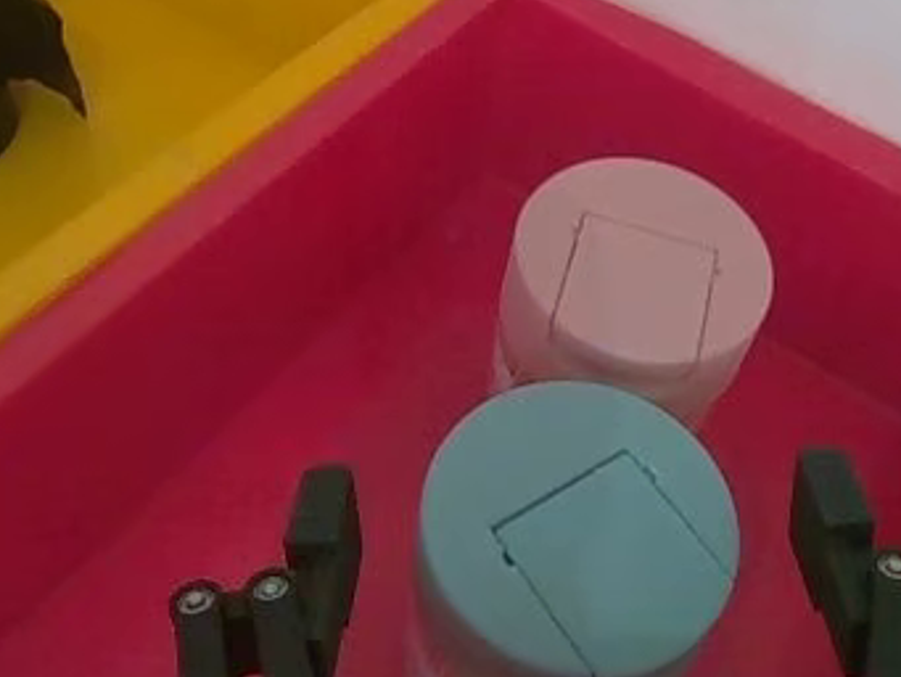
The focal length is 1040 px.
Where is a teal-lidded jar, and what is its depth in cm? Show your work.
Position in the image: (577, 524)
Edge pixels: (418, 552), (738, 552)
Size in the image = 738 - 418 = 320 px
True size ≈ 4.8 cm
Distance from the camera = focal length × true size / size in the image = 1040 × 4.8 / 320 = 15.6 cm
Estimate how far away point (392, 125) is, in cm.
24.3
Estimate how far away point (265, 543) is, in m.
0.232
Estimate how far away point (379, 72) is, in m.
0.234
